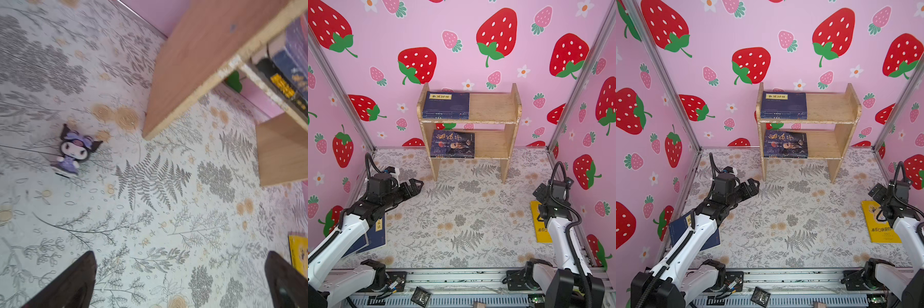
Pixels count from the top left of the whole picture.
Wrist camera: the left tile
the depth at the black-spined book at (307, 113)? -> around 7.3 inches
From the camera, how far is the small figurine at (76, 150)? -> around 9.5 inches
Estimate how far from the lens point (237, 194) is. -> around 16.2 inches
Looking at this photo, what's the depth of point (280, 101)? -> around 6.9 inches
what depth is point (213, 285) at -> around 12.2 inches
